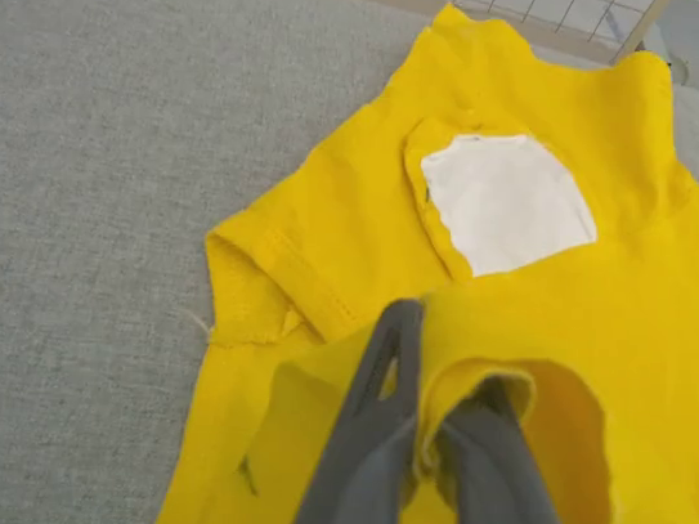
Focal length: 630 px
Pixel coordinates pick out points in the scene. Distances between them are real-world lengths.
1. Work out how far point (50,152) is from point (613,330).
Approximately 193 millimetres
2. Work out how far point (617,251) is from point (151,465).
Approximately 174 millimetres
3. Work out how far point (75,65) is from point (565,107).
Approximately 198 millimetres
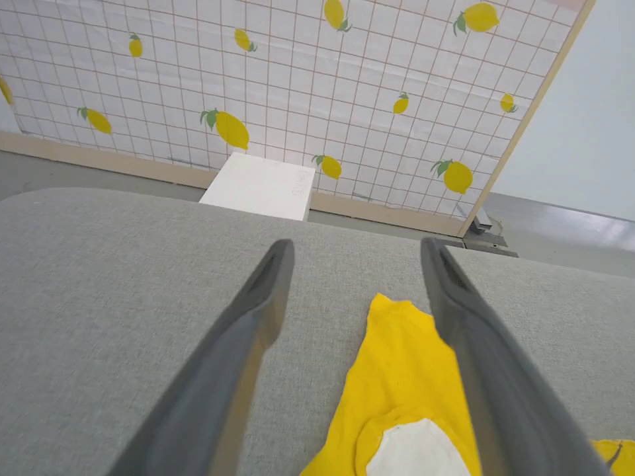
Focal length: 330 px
4. Work out how far the lemon-patterned screen at (253,86) is from the sleeve at (395,370).
Approximately 708 millimetres
5. Work out how far point (518,383) is from point (496,237).
Approximately 1108 millimetres
6. Work out how far point (527,199) is from point (307,396).
Approximately 1196 millimetres
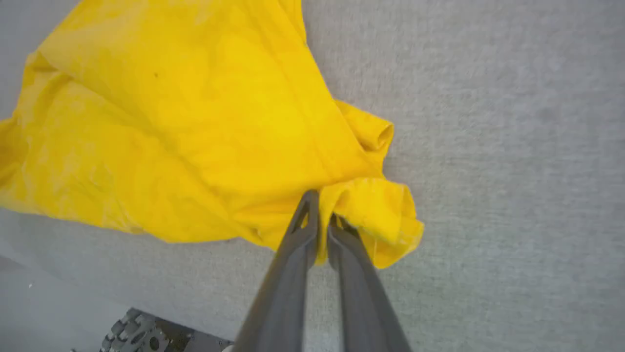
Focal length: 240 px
7. Work out how far the garment at (196,121) is from point (397,153).
Approximately 112 millimetres
8. Work out how far point (435,332) is from point (122,120).
Approximately 251 millimetres
9. Work out how far point (422,306) is from point (281,131).
Approximately 114 millimetres
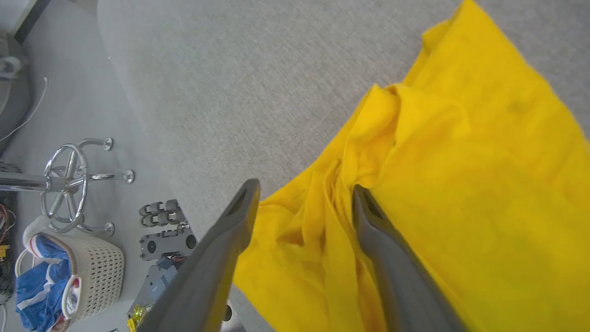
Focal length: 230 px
10. Work out how far point (120,40) is from point (275,91).
Approximately 211 millimetres
11. Work out how far point (280,47) is from point (273,265).
Approximately 135 millimetres
12. Work out how far point (319,16) is from point (137,41).
Approximately 190 millimetres
